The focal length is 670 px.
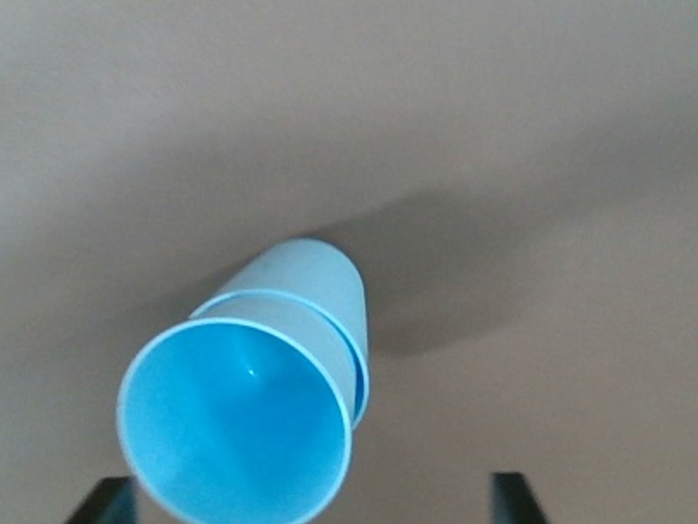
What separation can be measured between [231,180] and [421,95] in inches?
3.75

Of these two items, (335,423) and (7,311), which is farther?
(7,311)

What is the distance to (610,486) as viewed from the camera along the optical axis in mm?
350

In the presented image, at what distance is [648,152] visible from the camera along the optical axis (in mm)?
283

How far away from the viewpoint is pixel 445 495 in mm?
365

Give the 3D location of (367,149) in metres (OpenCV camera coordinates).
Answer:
(0.009, -0.051, 0.298)

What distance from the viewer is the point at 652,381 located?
12.75 inches

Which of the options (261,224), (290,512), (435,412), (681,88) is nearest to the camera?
(290,512)

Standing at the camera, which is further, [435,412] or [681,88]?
[435,412]

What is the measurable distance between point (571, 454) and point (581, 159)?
0.16 m

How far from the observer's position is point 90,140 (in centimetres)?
31.0

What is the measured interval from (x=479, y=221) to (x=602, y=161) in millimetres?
59

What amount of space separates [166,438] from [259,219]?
0.12 metres

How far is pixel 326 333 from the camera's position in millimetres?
217

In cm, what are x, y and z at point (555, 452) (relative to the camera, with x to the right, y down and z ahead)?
(10.7, 9.9, 34.6)

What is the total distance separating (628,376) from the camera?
12.77 inches

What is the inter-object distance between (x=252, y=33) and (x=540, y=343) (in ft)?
0.65

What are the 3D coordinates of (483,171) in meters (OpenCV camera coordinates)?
(0.060, -0.040, 0.295)

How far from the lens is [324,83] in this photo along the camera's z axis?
290 mm

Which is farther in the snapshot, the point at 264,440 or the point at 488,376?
the point at 488,376

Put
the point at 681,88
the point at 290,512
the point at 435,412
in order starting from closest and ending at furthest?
the point at 290,512 < the point at 681,88 < the point at 435,412

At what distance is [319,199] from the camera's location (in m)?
0.31

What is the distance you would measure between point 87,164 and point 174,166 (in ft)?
0.14
